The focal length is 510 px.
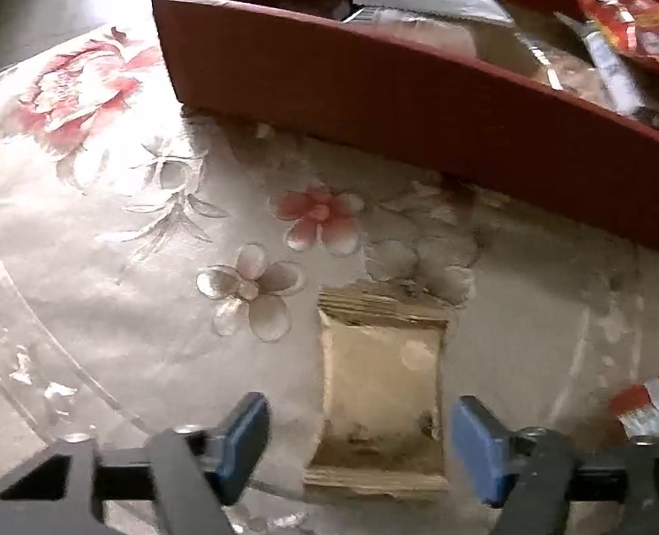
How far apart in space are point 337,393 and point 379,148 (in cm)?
11.0

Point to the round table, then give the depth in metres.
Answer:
[16, 258], 0.197 metres

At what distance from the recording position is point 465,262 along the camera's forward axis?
0.683 feet

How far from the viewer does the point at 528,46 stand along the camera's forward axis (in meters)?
0.232

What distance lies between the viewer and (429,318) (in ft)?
0.626

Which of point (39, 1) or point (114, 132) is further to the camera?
point (39, 1)

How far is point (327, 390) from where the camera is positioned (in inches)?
6.98

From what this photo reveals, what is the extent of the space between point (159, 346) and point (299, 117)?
0.375 feet

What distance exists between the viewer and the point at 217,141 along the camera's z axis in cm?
22.9

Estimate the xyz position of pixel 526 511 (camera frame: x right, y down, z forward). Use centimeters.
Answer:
(3.0, 3.8, 6.8)

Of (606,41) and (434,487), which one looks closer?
(434,487)

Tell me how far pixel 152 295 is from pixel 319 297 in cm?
6.7

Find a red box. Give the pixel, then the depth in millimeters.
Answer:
(426, 114), 193 millimeters

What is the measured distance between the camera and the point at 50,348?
182 millimetres

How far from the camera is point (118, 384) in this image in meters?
0.178

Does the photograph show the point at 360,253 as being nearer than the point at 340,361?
No

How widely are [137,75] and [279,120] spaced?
92 mm

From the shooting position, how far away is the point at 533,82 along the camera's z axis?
0.164 m

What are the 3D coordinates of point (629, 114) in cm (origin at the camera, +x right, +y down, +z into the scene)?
(13.6, -7.2, 19.7)

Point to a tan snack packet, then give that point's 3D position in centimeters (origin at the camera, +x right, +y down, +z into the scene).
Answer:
[381, 399], at (1.8, 4.6, 17.4)
